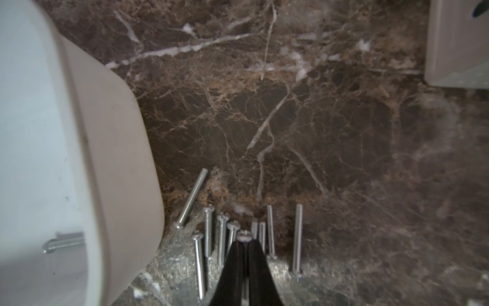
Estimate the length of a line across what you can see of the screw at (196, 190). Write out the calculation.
True span ~ 4.3 cm
Opposite edges: (177, 228), (207, 170)
Span in pixels = sqrt((207 - 177)**2 + (228 - 170)**2) = 65 px
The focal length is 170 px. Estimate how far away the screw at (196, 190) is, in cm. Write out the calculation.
Depth = focal length * true span / span in pixels = 170 * 4.3 / 65 = 11.2 cm
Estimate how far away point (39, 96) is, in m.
0.143
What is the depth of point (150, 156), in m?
0.118
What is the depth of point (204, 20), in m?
0.129
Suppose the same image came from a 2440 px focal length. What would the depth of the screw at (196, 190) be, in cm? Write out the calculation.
Depth = focal length * true span / span in pixels = 2440 * 4.3 / 65 = 161.4 cm
